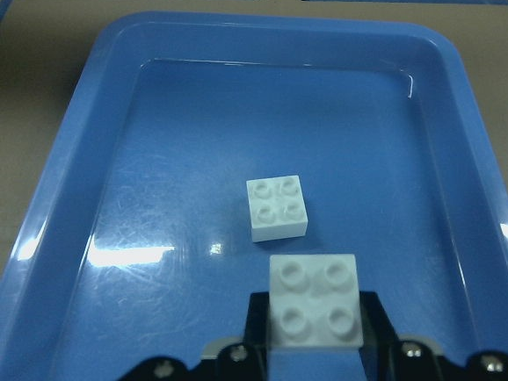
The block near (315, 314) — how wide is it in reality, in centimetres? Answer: 3.1 centimetres
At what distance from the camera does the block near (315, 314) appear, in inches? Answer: 5.6 inches
